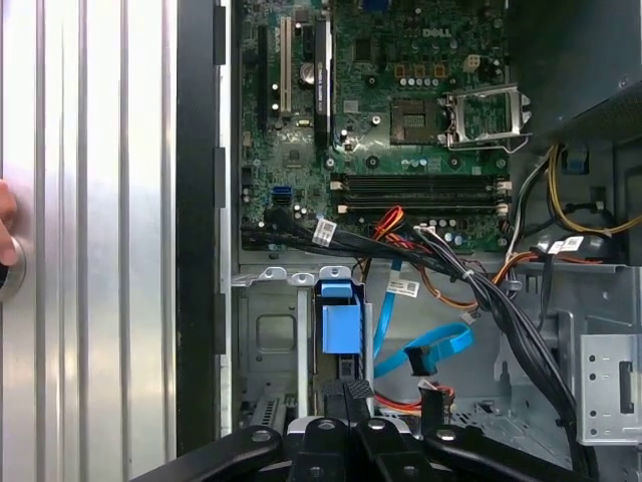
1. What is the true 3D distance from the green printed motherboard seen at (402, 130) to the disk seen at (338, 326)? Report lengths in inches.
about 8.6 inches
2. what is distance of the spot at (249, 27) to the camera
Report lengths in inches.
about 14.2 inches
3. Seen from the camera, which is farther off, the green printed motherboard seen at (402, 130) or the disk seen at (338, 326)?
the green printed motherboard
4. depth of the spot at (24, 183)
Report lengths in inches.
about 14.7 inches
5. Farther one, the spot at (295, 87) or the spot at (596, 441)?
the spot at (295, 87)
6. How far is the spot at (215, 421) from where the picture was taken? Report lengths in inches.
about 7.9 inches
